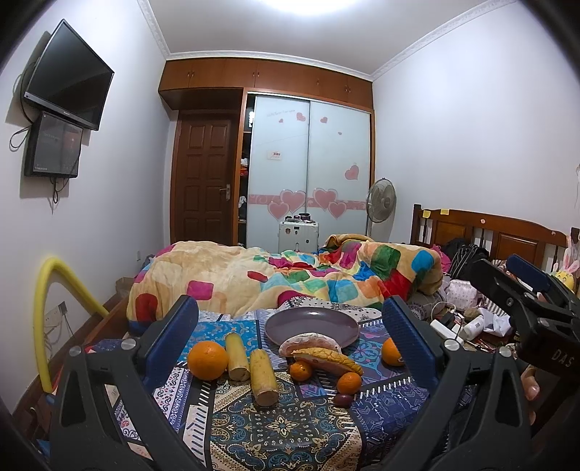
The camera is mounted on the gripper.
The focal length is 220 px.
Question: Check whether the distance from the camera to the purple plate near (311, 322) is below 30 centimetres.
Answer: Nope

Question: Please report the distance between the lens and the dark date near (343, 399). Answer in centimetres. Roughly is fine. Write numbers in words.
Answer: Twenty-three centimetres

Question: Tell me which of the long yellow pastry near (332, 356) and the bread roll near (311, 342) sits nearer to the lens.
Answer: The long yellow pastry

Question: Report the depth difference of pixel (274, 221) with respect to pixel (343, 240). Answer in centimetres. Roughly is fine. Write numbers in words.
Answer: Ninety-eight centimetres

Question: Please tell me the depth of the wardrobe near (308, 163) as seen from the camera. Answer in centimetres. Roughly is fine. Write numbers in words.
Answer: Two hundred thirty centimetres

